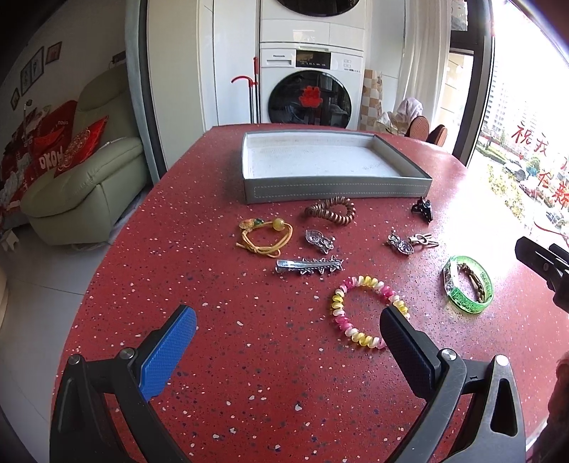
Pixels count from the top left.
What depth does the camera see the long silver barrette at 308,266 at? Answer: 196 mm.
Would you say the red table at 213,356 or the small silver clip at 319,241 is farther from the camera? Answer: The small silver clip.
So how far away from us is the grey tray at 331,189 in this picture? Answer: 275 mm.
